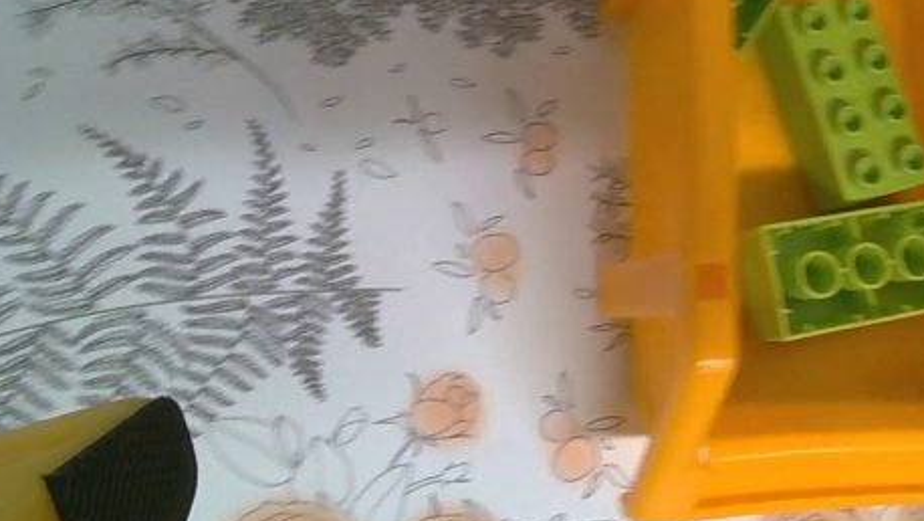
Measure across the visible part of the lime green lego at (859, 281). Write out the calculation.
Actual size ≈ 3.1 cm
Edges: (848, 213), (866, 323)
Size in the image = √((866 − 848)² + (323 − 213)²) = 111 px
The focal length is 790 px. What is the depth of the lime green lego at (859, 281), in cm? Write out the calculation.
Depth = focal length × actual size ÷ size in the image = 790 × 3.1 ÷ 111 = 22.1 cm
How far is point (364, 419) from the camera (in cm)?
20.9
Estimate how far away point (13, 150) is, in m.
0.21
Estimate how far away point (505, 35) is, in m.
0.24
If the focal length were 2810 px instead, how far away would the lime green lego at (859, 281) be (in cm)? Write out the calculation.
Depth = focal length × actual size ÷ size in the image = 2810 × 3.1 ÷ 111 = 78.5 cm
